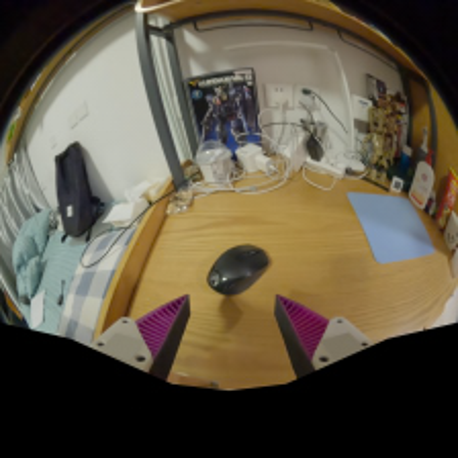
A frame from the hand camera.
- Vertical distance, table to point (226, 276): 3 cm
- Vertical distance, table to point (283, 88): 23 cm
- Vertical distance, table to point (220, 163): 7 cm
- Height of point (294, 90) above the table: 23 cm
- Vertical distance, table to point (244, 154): 6 cm
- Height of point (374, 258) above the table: 0 cm
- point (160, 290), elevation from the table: 0 cm
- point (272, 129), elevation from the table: 8 cm
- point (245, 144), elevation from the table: 7 cm
